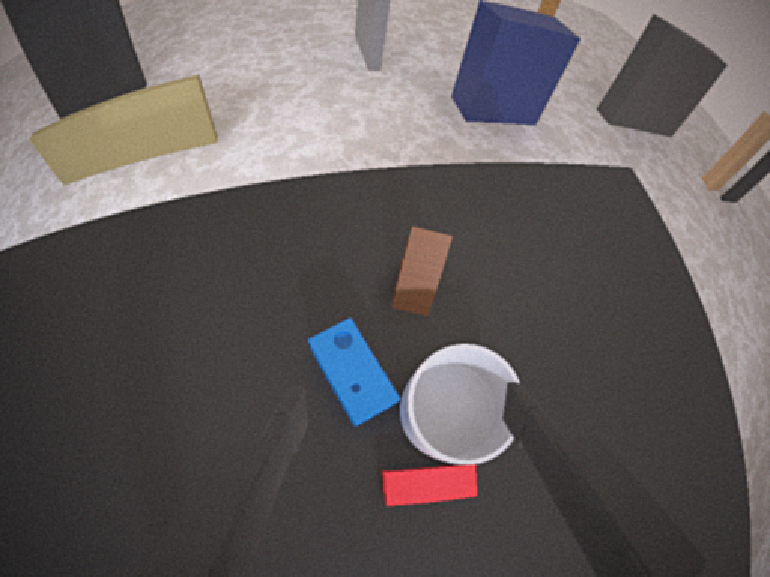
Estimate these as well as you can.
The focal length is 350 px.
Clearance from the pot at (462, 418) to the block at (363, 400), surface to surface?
4 millimeters
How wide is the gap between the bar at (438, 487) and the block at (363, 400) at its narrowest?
51 millimeters
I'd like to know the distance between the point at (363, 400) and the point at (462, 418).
107 millimeters
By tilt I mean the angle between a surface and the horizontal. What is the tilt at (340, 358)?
0 degrees
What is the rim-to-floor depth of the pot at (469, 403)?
52 millimeters
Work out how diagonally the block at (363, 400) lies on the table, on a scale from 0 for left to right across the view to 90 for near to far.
59 degrees
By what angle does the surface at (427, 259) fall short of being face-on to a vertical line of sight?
51 degrees
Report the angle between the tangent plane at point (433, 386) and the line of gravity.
90 degrees
